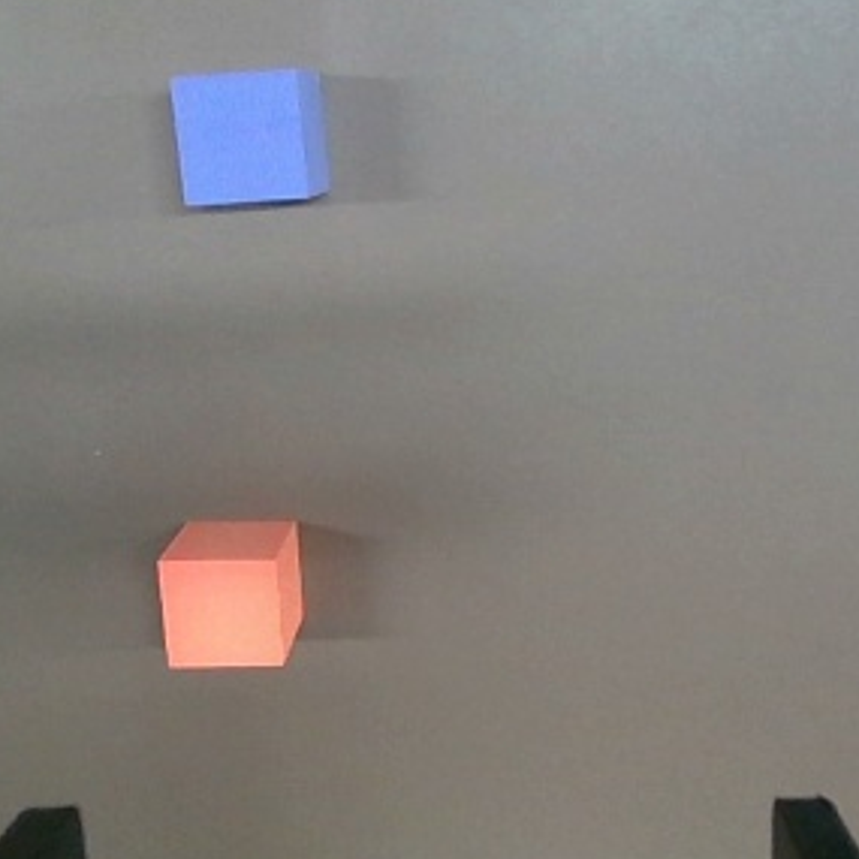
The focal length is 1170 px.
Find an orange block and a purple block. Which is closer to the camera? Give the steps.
Orange block: at (224, 592), depth ≈ 60.2 cm
Purple block: at (248, 137), depth ≈ 54.4 cm
Depths: 54.4 < 60.2
Closer: purple block
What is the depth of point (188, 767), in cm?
69.3
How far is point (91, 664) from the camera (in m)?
0.678
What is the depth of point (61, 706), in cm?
68.5
